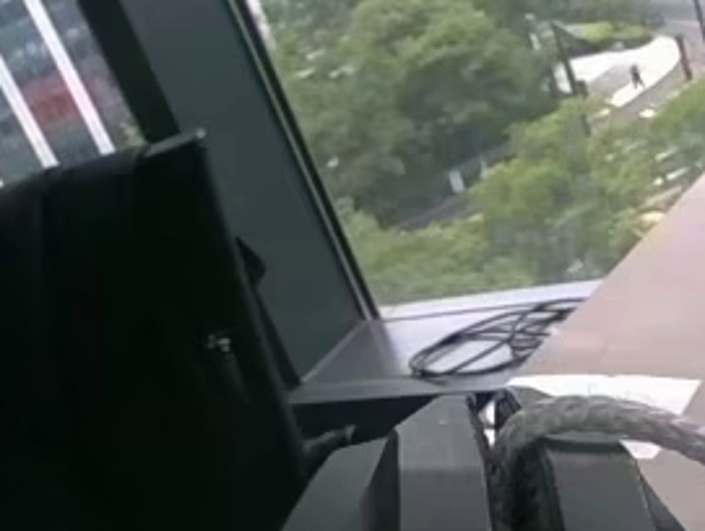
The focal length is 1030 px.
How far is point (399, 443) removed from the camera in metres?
0.082

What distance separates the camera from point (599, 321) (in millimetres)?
468

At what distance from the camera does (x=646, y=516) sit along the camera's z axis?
2.85 inches

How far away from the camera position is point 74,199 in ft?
2.569
